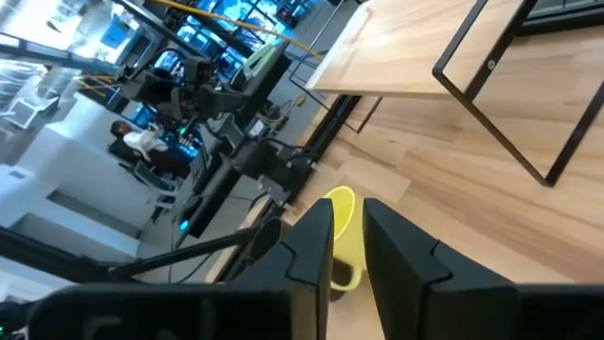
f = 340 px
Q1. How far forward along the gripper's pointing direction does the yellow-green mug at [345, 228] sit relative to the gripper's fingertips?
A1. about 0.247m

